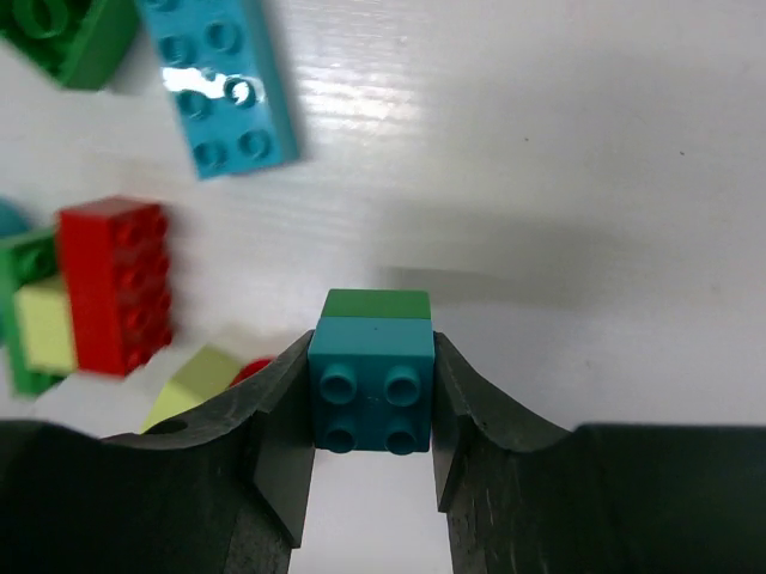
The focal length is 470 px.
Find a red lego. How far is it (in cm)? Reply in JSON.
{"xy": [113, 256], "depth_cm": 15.9}
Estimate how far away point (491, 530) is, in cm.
6.2
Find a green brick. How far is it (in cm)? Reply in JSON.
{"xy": [374, 304], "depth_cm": 14.1}
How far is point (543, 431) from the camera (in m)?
0.074
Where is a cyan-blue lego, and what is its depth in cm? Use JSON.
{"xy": [213, 44], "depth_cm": 14.2}
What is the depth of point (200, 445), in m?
0.061
